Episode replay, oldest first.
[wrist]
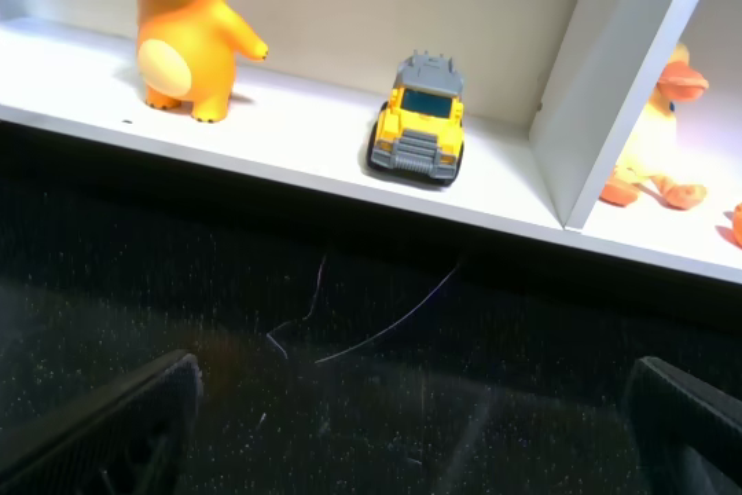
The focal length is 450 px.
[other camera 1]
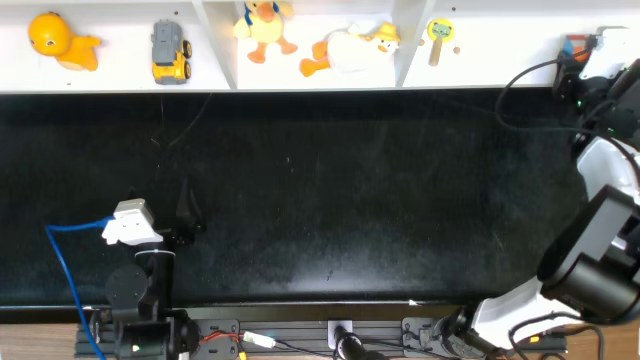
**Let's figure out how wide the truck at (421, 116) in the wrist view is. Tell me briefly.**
50 mm

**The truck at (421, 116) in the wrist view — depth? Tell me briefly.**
Roughly 276 mm.

